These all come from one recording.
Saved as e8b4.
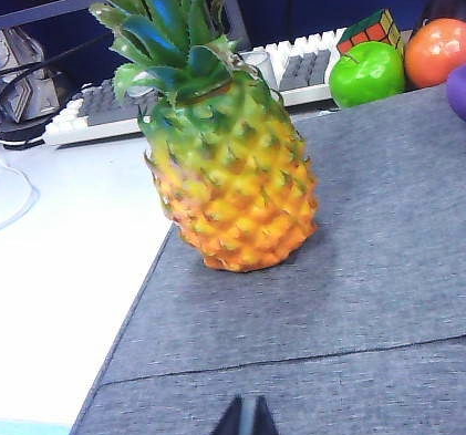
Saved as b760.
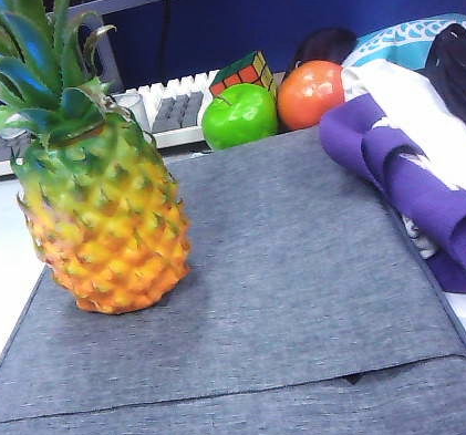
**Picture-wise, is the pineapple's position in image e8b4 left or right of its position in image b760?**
Right

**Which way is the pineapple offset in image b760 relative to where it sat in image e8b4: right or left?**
Left

